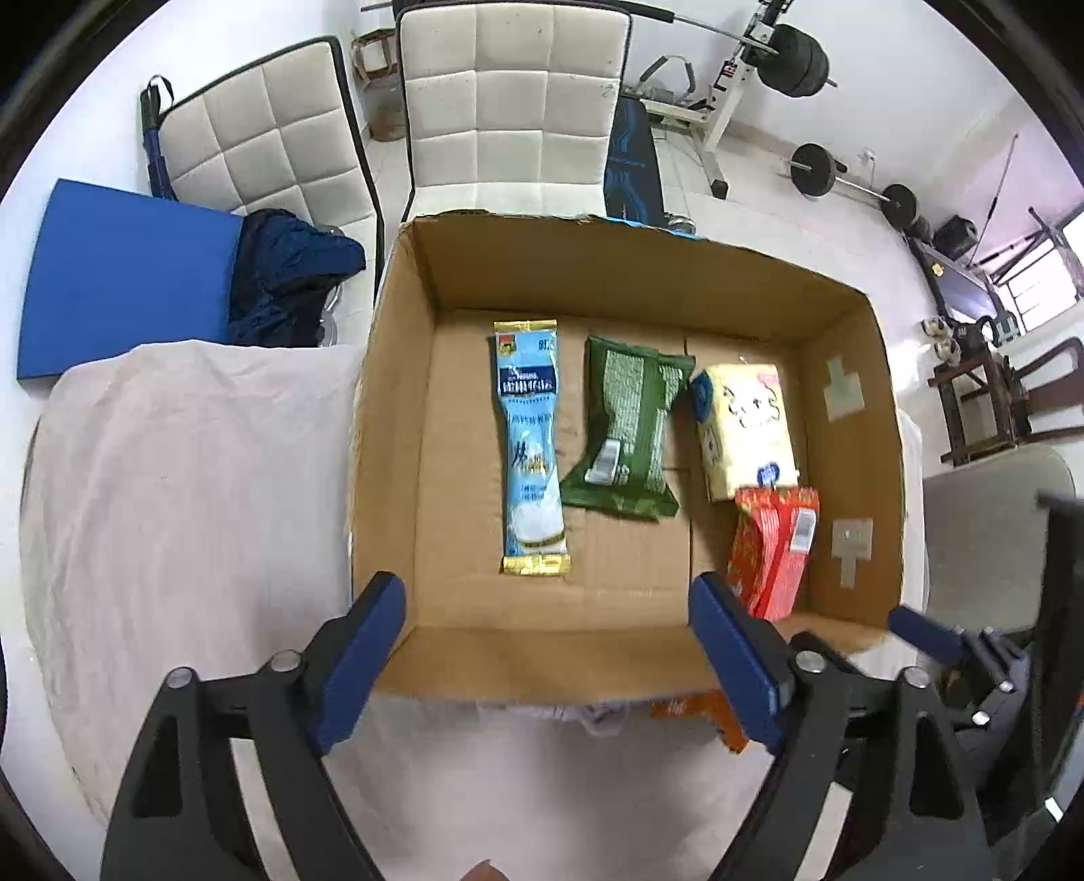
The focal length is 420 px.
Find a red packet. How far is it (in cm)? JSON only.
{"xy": [777, 521], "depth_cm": 24.7}
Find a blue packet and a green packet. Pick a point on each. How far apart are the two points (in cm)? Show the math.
Blue packet: pixel (536, 549), depth ≈ 26.9 cm
Green packet: pixel (634, 383), depth ≈ 27.3 cm
Gap in the image plane ≈ 12.8 cm
Depth gap = 27.3 - 26.9 = 0.4 cm
Straight-line distance = √(gap in the image plane² + depth gap²) = √(12.8² + 0.4²) = 12.8 cm
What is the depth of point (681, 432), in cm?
30.7
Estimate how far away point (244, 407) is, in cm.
27.7
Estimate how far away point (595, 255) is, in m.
0.236
